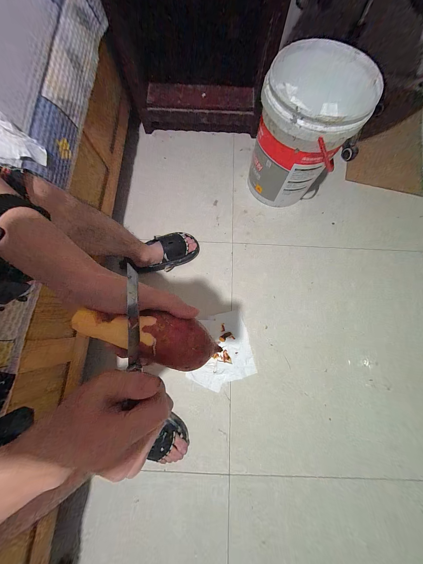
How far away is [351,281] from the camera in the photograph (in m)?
0.749

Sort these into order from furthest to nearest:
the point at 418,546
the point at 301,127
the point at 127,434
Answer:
the point at 418,546 → the point at 301,127 → the point at 127,434

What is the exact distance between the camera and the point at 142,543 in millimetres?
660

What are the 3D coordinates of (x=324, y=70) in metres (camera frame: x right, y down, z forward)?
(0.340, -0.633, 0.555)

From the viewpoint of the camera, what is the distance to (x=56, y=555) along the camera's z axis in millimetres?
520

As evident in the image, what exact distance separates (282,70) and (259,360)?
3.039 feet

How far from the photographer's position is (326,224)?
2.665ft

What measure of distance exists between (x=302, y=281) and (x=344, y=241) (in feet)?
0.901

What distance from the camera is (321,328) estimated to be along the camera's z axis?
71.4cm

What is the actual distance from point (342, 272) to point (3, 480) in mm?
948

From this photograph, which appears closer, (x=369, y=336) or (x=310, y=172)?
(x=310, y=172)

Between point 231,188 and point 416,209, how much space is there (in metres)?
0.839

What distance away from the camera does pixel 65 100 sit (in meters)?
0.472

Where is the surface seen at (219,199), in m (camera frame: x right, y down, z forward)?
(0.035, -0.370, 0.835)

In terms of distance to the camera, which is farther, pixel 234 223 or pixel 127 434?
pixel 234 223

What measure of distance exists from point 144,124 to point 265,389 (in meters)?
1.292

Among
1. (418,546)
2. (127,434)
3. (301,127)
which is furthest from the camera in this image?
(418,546)

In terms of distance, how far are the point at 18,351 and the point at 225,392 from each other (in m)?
0.576

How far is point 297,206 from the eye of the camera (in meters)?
0.824

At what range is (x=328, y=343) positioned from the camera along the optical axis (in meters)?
0.706

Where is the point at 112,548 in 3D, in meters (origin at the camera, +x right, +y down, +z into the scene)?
(-0.331, 0.889, 0.617)

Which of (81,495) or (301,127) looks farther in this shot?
(81,495)

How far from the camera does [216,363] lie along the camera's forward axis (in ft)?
2.179
